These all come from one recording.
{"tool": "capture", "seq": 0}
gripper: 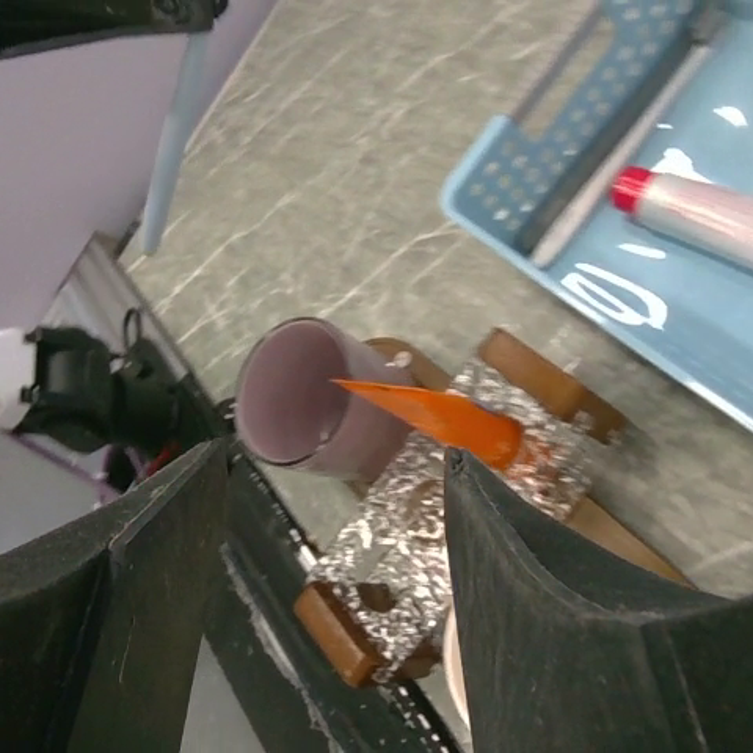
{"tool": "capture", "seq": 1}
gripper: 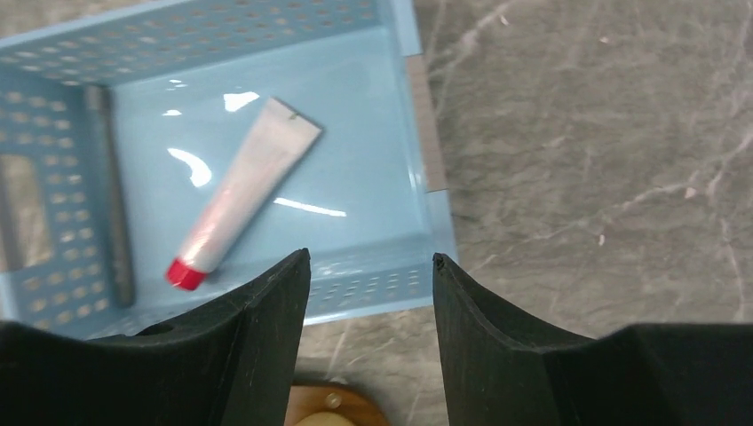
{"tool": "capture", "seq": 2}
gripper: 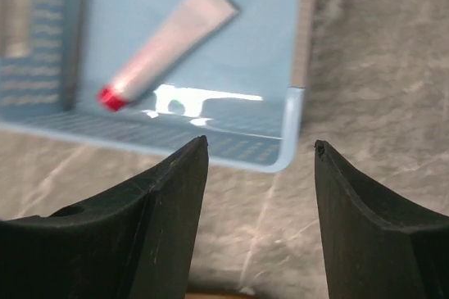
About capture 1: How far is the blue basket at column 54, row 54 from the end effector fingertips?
approximately 27.3 cm
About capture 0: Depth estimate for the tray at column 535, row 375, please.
approximately 32.7 cm
